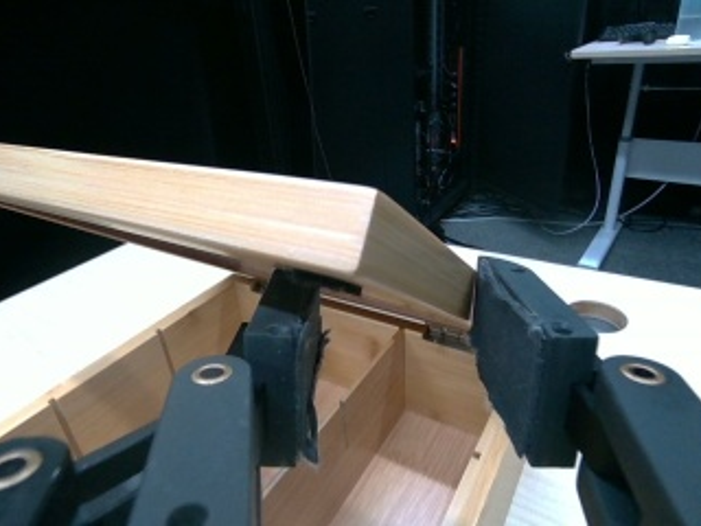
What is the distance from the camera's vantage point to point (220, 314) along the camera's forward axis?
33.7 cm

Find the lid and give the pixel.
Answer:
(165, 215)

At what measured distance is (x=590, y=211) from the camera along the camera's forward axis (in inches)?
79.05

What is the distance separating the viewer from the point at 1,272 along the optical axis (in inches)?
42.82

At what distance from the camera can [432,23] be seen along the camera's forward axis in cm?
186.7

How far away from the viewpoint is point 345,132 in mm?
1865

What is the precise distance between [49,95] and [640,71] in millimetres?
1667

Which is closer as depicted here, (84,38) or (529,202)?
(84,38)

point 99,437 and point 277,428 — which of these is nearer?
point 277,428

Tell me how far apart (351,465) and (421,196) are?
1.82 metres

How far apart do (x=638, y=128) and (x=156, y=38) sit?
1.61 metres

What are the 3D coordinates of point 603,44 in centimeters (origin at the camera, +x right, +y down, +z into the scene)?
(75.3, -64.8, 139.6)

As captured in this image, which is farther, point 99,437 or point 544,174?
point 544,174

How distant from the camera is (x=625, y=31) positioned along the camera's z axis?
56.77 inches

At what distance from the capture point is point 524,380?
2.94 inches

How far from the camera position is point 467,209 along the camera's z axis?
216.9 centimetres

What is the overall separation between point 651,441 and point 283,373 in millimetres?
48

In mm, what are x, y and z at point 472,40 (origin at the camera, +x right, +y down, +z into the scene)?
(519, -948, 2014)
